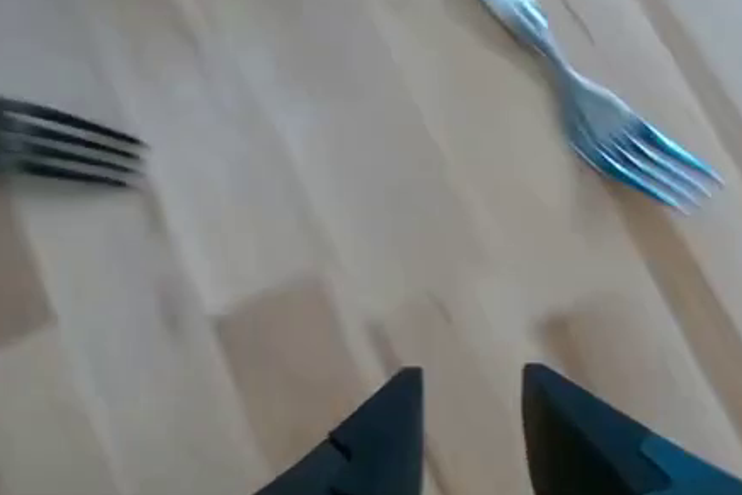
Query: what correction lines the end effector up with the black fork seen at column 5, row 135? horizontal and vertical
Roughly is fine. Answer in a sentence.
Result: The alignment correction needed for the black fork seen at column 5, row 135 in the gripper's own frame is 6 inches left and 2 inches up.
Query: The silver fork seen at column 625, row 148 sideways from the fingers: how far? Roughly is fine. Answer in a sentence.
Result: The TCP must translate sideways to align with the silver fork seen at column 625, row 148, by 2 inches right.
Query: Robot, how far forward along the gripper's pointing direction is the silver fork seen at column 625, row 148 from your fingertips? Roughly is fine. Answer in a sentence.
Result: The fingertips would draw even with the silver fork seen at column 625, row 148 after a forward move of 4 inches.
